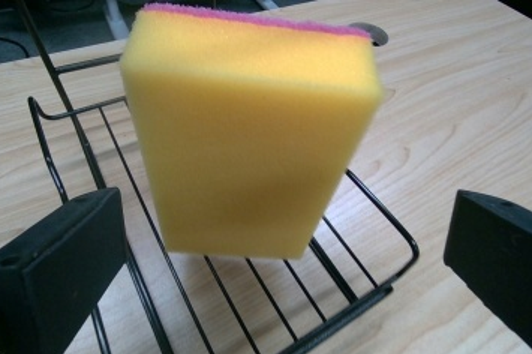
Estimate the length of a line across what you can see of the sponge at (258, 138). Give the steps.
Physical span: about 6.7 cm
Edge pixels: (133, 123), (355, 150)
Apparent span = sqrt((355 - 133)^2 + (150 - 123)^2) = 224 px
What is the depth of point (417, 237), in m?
0.23
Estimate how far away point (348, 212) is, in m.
0.23
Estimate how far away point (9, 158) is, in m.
0.23
